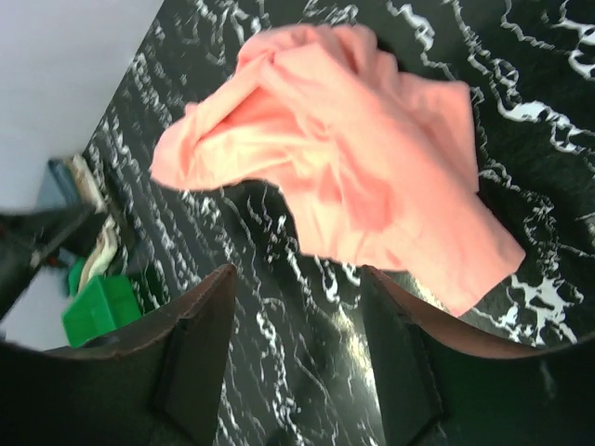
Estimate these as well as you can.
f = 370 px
- How much is the distance from pixel 424,54 to pixel 509,135, in cm?
= 10.8
- How much is the distance from pixel 424,339 to pixel 412,210, in cm?
= 27.0
- How much is the distance from pixel 209,204 to pixel 573,108, in cm?
= 44.6
